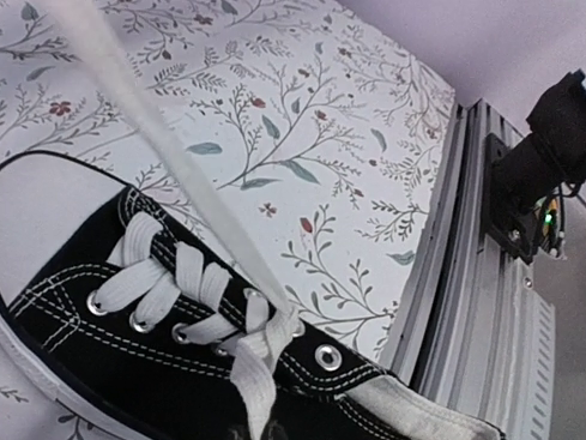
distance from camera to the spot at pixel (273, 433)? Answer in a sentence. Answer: The spot at pixel (273, 433) lies at roughly 8.3 cm from the camera.
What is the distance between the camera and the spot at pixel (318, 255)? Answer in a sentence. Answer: The spot at pixel (318, 255) lies at roughly 24.0 cm from the camera.
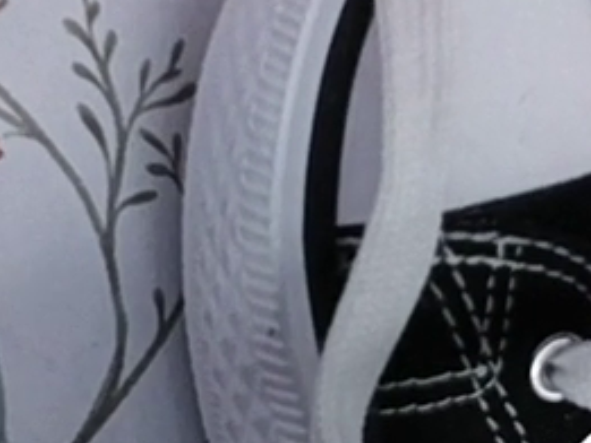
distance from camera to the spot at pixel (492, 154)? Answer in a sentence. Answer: The spot at pixel (492, 154) lies at roughly 9.5 cm from the camera.
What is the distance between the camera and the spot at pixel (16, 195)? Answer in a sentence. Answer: The spot at pixel (16, 195) lies at roughly 9.9 cm from the camera.
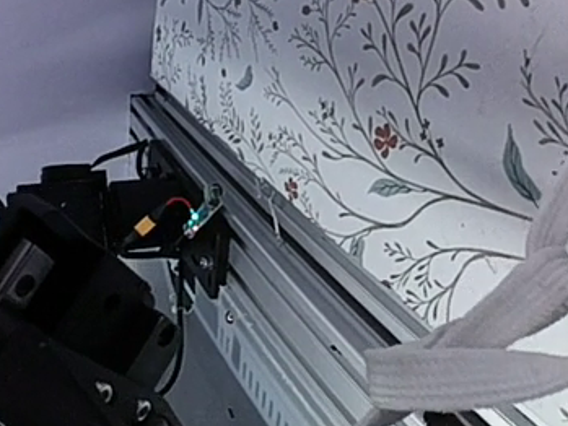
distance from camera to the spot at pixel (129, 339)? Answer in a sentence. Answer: The spot at pixel (129, 339) lies at roughly 15.1 cm from the camera.
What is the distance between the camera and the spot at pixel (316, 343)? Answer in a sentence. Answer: The spot at pixel (316, 343) lies at roughly 32.4 cm from the camera.
